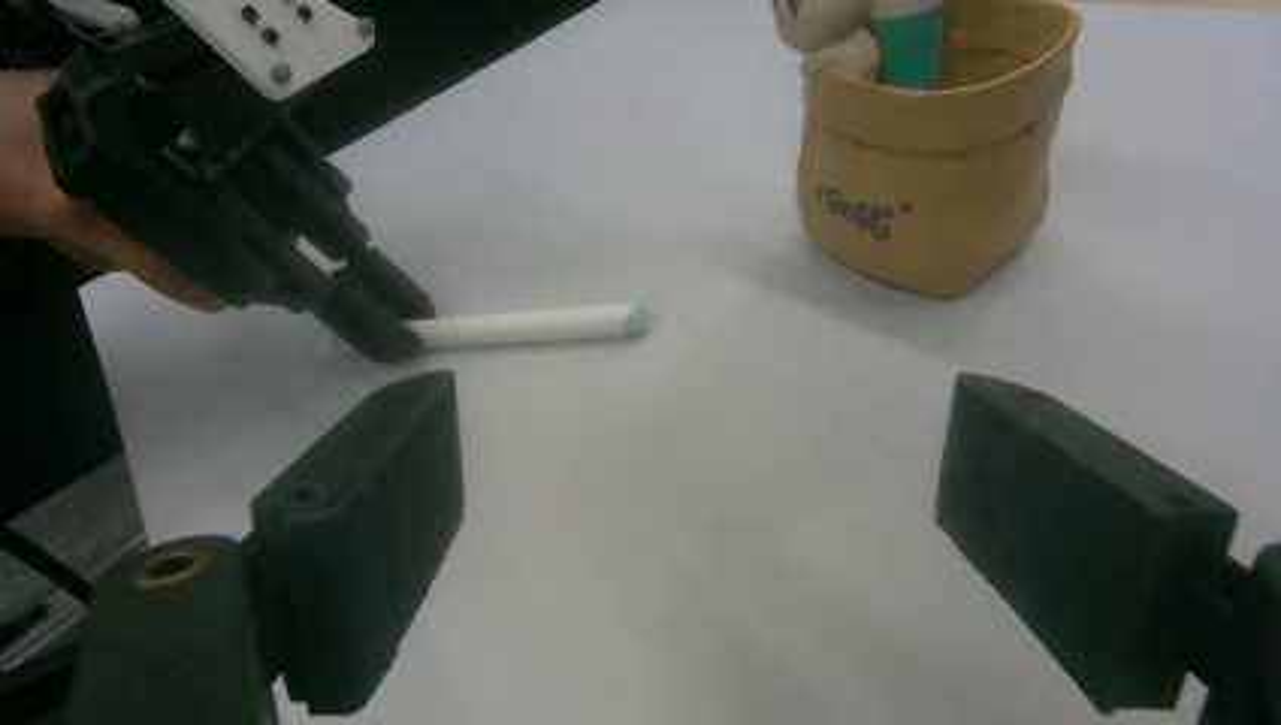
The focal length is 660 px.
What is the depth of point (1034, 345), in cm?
20.8
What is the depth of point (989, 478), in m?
0.087
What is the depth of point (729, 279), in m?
0.268
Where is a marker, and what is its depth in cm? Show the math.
Location: (910, 31)
Edge pixels: (880, 45), (941, 45)
Size in the image = 941 - 880 = 61 px
Real size: about 2.0 cm
Depth = focal length * real size / size in the image = 660 * 2.0 / 61 = 21.6 cm
